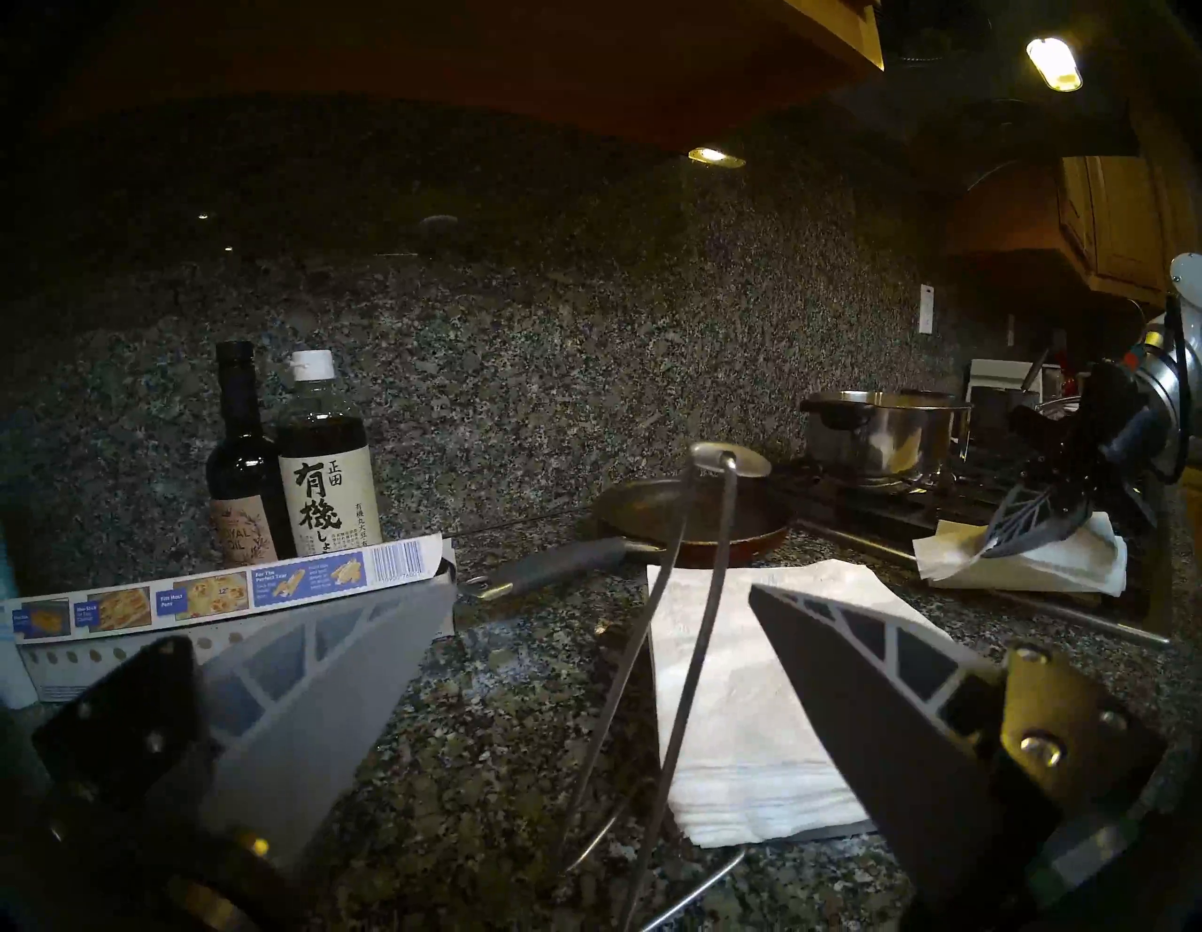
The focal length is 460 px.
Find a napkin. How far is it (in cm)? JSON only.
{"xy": [757, 778], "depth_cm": 16.2}
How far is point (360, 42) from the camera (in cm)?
28.6
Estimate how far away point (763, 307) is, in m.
0.689
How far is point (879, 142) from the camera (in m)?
0.780
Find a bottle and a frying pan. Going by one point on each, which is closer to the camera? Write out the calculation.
Bottle: at (323, 438), depth ≈ 32.1 cm
Frying pan: at (636, 512), depth ≈ 50.2 cm
Depths: 32.1 < 50.2
Answer: bottle
